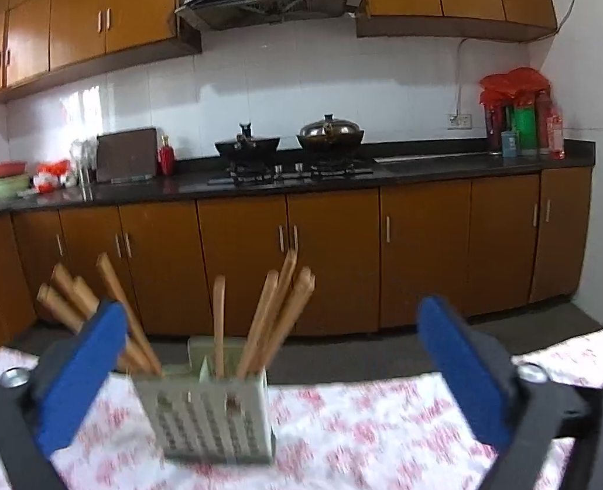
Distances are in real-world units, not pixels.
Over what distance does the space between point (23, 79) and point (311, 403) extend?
2.211 m

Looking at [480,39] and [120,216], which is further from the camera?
[480,39]

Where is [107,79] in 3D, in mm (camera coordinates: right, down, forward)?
(-1194, -992, 1823)

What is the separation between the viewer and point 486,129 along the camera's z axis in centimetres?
181.4

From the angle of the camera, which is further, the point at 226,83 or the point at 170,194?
the point at 226,83

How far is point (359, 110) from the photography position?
1848 mm

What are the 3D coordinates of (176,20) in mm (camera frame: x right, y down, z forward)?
(-584, -1052, 1393)

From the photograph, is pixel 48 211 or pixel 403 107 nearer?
pixel 48 211

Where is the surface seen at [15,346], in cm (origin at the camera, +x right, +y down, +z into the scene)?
(-153.9, 63.0, 147.5)

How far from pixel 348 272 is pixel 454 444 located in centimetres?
118.0

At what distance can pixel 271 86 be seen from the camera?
182.2 cm

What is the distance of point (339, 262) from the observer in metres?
1.513

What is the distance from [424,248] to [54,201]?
5.928 feet

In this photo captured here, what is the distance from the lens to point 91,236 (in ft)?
4.963

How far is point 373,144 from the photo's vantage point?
6.206ft

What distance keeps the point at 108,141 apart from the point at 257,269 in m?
1.242

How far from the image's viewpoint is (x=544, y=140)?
157.4 cm

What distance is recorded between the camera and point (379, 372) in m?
1.402

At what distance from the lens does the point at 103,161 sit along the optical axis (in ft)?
6.215

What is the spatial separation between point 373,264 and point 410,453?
1.184 metres

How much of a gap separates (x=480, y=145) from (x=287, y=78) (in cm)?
117.0
